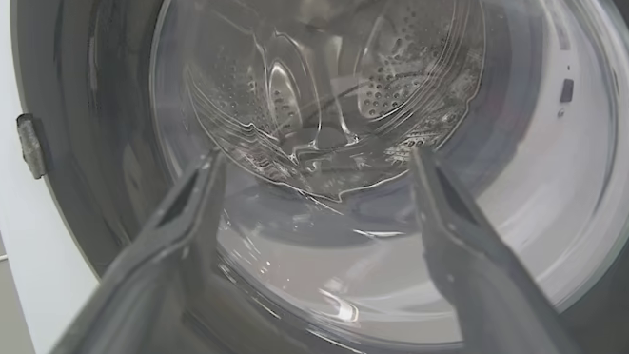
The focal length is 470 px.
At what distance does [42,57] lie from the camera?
1.061 feet

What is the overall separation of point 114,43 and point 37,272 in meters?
0.244

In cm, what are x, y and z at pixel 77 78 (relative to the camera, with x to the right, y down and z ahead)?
(-17.2, -7.2, 33.7)

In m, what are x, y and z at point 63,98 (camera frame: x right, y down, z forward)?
(-0.183, -0.057, 0.339)

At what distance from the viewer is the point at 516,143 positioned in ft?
1.418

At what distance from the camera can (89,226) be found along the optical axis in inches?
15.27

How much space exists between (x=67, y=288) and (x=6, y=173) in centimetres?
13.0

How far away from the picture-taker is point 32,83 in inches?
13.06

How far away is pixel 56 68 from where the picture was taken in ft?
1.074

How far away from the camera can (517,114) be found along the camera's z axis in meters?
0.422

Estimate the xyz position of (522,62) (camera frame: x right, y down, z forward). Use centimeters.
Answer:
(18.4, -10.1, 39.9)

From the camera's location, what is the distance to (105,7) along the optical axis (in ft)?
1.051

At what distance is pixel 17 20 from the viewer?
1.031 feet

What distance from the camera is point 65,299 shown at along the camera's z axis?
46.5 cm
